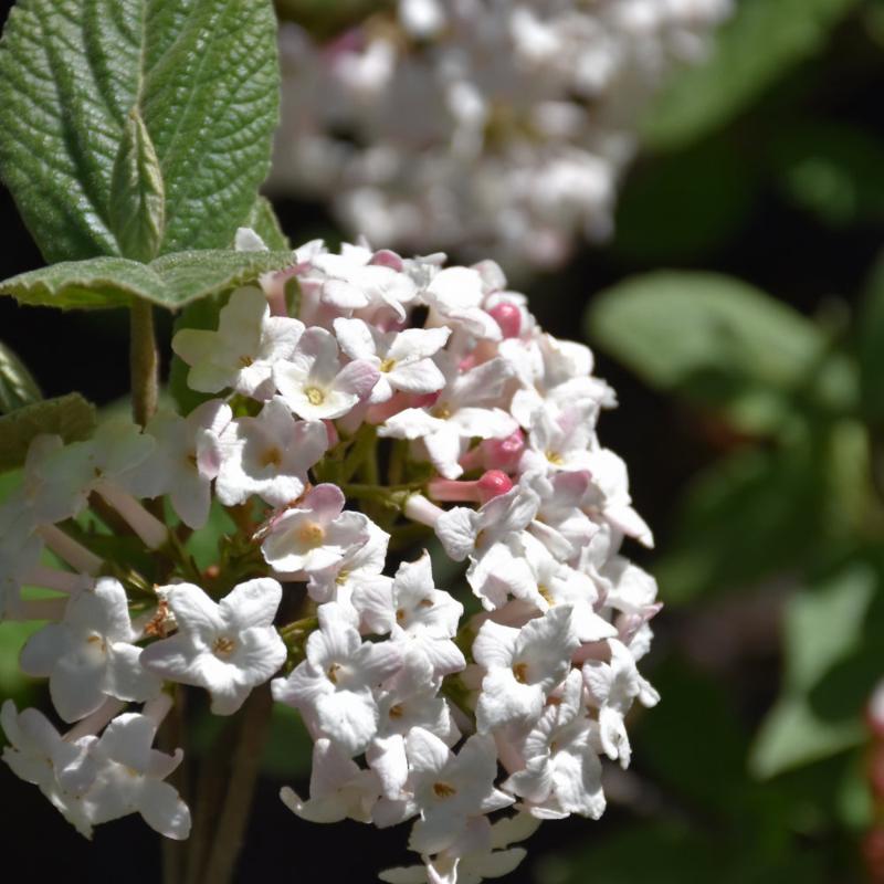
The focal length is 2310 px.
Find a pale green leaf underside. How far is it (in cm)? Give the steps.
Location: (807, 666)
Edge pixels: (782, 770), (851, 565)
Size in pixels = sqrt((851 - 782)^2 + (770 - 565)^2) = 216 px
True size: about 3.4 cm
Distance from the camera = focal length * true size / size in pixels = 2310 * 3.4 / 216 = 36.4 cm
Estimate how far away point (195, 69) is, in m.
0.231
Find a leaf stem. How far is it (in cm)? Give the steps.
Location: (143, 361)
Edge pixels: (140, 298), (144, 424)
Size in pixels = sqrt((144 - 140)^2 + (424 - 298)^2) = 126 px
True size: about 1.2 cm
Distance from the camera = focal length * true size / size in pixels = 2310 * 1.2 / 126 = 22.0 cm
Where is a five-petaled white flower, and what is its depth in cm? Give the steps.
Location: (221, 641)
Edge pixels: (158, 674), (281, 599)
Size in pixels = sqrt((281 - 158)^2 + (674 - 599)^2) = 144 px
True size: about 1.3 cm
Distance from the camera = focal length * true size / size in pixels = 2310 * 1.3 / 144 = 20.9 cm
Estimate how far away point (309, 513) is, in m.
0.210
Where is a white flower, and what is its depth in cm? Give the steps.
Location: (339, 681)
Edge pixels: (340, 606), (341, 750)
Size in pixels = sqrt((341 - 340)^2 + (750 - 606)^2) = 144 px
True size: about 1.3 cm
Distance from the camera = focal length * true size / size in pixels = 2310 * 1.3 / 144 = 20.9 cm
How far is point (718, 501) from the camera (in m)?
0.406
